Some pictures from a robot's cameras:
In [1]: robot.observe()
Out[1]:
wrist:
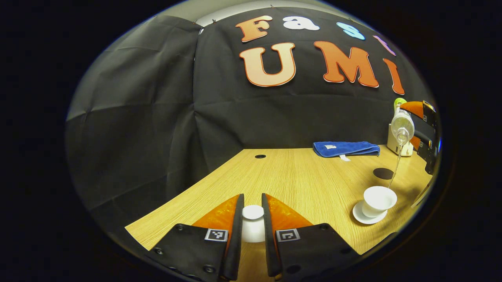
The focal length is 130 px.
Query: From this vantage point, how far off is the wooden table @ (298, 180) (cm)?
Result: It's about 36.6 centimeters away.
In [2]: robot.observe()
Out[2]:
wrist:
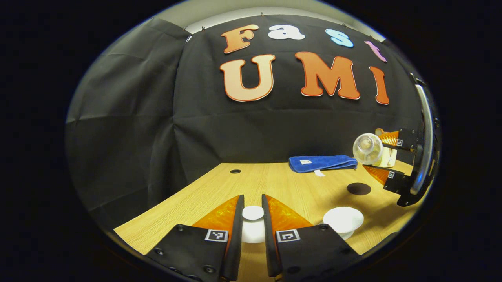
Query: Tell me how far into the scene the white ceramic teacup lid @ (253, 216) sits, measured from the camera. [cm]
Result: That's 9.9 centimeters.
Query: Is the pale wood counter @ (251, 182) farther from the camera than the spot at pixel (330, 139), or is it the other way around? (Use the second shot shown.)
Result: I'd go with the spot at pixel (330, 139).
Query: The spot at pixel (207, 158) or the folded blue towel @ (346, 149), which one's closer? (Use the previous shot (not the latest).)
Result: The folded blue towel @ (346, 149) sits closer.
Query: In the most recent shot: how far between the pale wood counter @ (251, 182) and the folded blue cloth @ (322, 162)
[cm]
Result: It's about 38.1 centimeters.
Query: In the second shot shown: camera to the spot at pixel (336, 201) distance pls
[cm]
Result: Close to 27.4 centimeters.
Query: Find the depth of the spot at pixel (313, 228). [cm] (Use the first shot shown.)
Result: Estimated at 6.1 centimeters.
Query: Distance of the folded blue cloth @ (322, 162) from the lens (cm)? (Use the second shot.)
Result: I'd estimate 56.9 centimeters.
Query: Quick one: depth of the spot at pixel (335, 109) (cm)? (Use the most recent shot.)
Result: Roughly 53.9 centimeters.
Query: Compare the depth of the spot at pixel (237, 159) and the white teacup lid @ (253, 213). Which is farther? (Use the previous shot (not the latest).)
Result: The spot at pixel (237, 159), by depth.
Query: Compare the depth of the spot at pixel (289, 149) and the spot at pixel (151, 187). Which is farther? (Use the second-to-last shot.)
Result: I'd go with the spot at pixel (289, 149).
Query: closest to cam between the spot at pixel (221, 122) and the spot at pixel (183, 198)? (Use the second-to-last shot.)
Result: the spot at pixel (183, 198)
